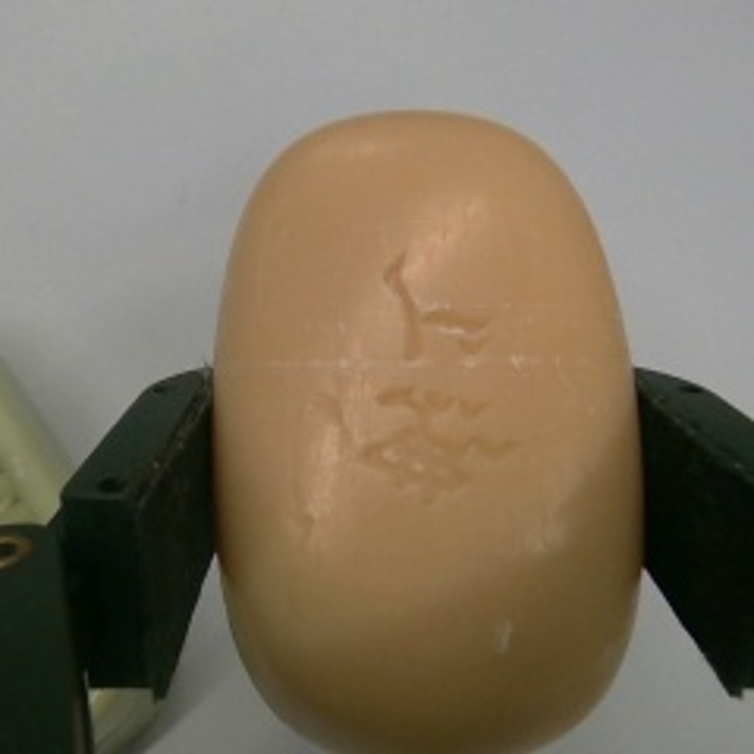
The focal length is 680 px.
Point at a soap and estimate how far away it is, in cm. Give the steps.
Position in the image: (425, 447)
Endpoints: (215, 433), (636, 433)
Size in the image = 636 - 215 = 421 px
True size ~ 5.2 cm
Distance = focal length * true size / size in the image = 680 * 5.2 / 421 = 8.4 cm
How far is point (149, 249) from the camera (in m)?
0.21
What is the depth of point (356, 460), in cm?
7.7
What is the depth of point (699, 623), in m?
0.08
